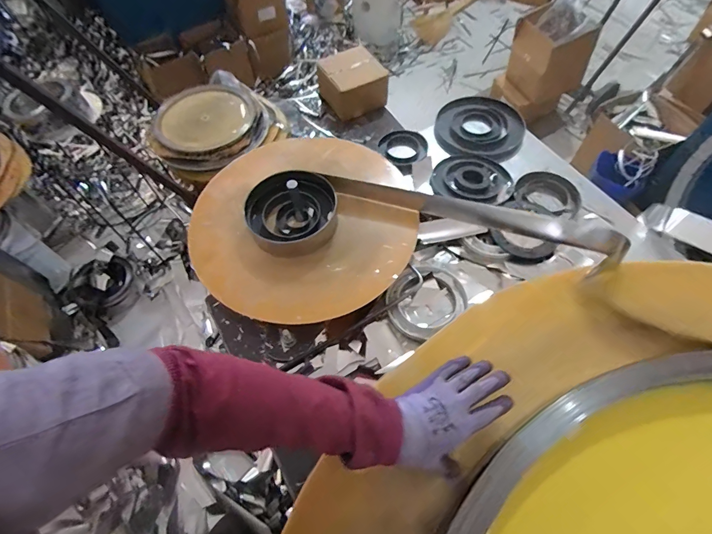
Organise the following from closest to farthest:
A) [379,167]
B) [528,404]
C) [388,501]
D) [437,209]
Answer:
1. [388,501]
2. [528,404]
3. [437,209]
4. [379,167]

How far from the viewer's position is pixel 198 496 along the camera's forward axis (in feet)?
3.71

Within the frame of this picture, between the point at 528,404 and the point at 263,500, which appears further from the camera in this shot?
the point at 263,500

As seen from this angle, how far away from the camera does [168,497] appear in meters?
1.15

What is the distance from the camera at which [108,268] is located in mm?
1473

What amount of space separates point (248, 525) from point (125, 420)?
39.78 inches

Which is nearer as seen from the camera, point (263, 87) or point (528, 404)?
point (528, 404)

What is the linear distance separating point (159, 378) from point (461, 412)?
309 mm

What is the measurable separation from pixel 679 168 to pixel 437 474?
1.40 meters

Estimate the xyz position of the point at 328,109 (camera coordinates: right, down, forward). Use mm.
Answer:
(-127, -731, 1725)

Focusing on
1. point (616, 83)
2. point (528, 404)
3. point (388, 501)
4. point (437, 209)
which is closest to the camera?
point (388, 501)

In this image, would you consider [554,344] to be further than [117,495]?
No

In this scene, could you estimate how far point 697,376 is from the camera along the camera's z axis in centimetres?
45.7

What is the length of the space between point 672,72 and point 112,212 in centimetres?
255.4

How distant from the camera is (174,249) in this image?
61.05 inches

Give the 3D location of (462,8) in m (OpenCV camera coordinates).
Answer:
(0.678, -1.646, 2.368)

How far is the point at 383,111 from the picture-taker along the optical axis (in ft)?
5.45

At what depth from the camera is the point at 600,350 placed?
511 mm

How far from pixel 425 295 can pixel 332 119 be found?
1.33 m

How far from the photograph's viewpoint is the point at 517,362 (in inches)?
20.15

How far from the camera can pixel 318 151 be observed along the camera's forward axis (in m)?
0.73

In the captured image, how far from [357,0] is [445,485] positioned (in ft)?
7.79

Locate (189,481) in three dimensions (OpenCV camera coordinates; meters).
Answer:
(-0.517, 0.667, 1.159)
